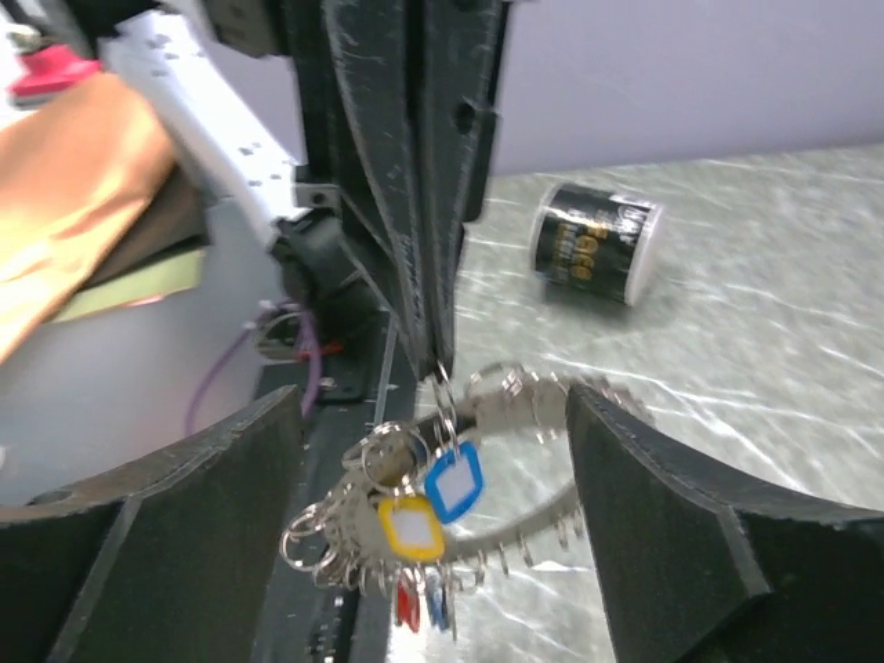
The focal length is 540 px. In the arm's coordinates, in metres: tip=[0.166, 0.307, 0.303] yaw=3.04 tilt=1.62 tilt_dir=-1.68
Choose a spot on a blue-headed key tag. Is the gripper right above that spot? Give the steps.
Blue-headed key tag: pixel (456, 482)
Spot straight below the gripper: (451, 464)
Gap right in the picture: about 0.001 m
Gap up in the picture: about -0.003 m
Picture right, in the arm's axes = (cos(yaw), sin(yaw)) = (cos(3.04), sin(3.04)) = (-0.995, 0.101)
Picture up, in the arm's axes = (-sin(yaw), cos(yaw)) = (-0.101, -0.995)
Move = gap right * picture right + gap up * picture up = 0.001 * (-0.995, 0.101) + (-0.003) * (-0.101, -0.995) = (-0.001, 0.003) m
Target = tip + move = (0.166, 0.307) + (-0.001, 0.003) = (0.165, 0.310) m
Distance to move = sqrt((-0.001)^2 + 0.003^2) = 0.003 m
Lined up (within 0.02 m)? 0.003 < 0.02, so yes
